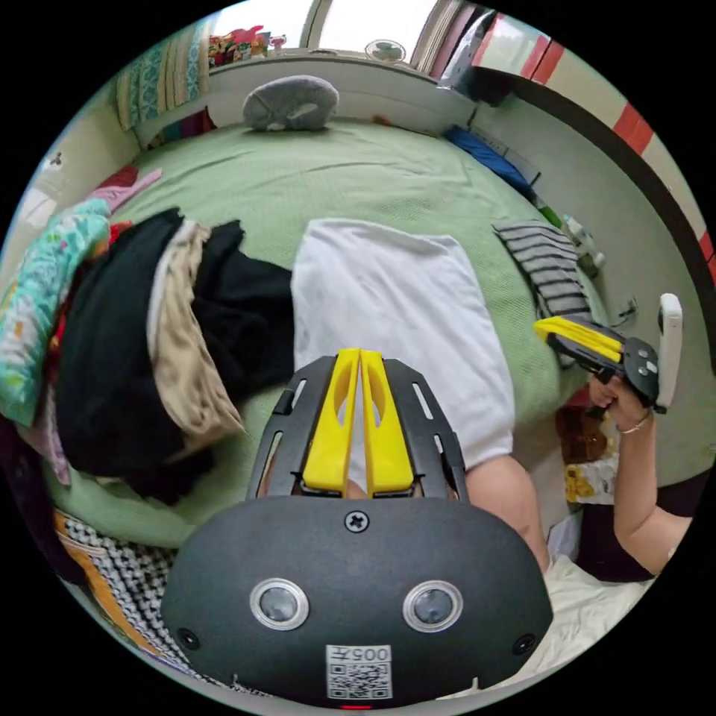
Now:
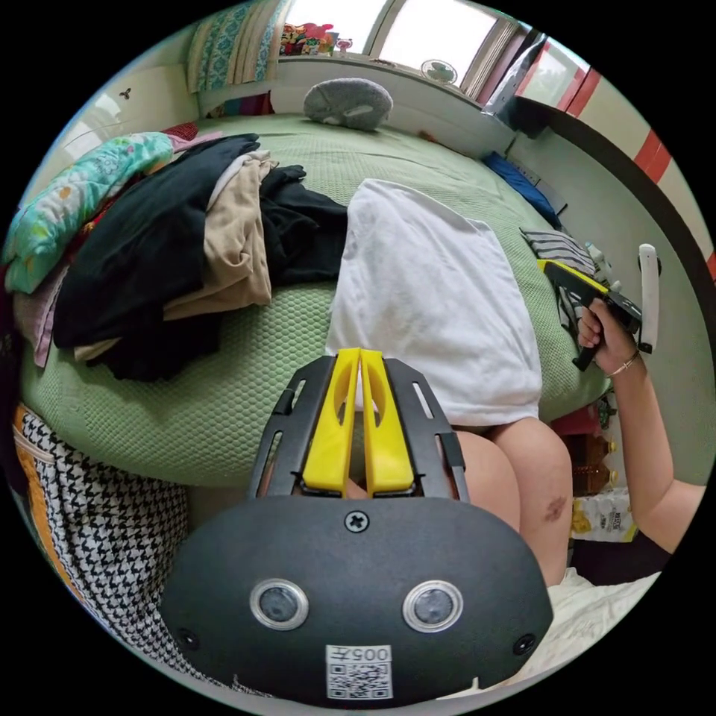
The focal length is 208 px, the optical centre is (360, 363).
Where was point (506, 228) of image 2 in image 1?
[475, 230]
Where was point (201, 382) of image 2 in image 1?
[212, 492]
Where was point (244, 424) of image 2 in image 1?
hidden
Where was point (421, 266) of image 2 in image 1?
[378, 338]
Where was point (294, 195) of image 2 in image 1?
[235, 279]
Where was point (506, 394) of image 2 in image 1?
[473, 444]
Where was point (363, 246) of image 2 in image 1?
[315, 333]
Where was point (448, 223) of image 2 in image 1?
[409, 252]
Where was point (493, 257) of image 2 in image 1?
[461, 282]
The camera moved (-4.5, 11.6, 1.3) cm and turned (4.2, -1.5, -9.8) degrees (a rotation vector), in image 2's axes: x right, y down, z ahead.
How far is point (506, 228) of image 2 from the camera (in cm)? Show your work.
Same point in image 1: (475, 230)
Lens distortion: too large to triangulate
Depth by eye ≈ 40.4 cm
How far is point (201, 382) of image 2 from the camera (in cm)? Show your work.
Same point in image 1: (212, 492)
Lens distortion: too large to triangulate
Depth by eye ≈ 16.3 cm
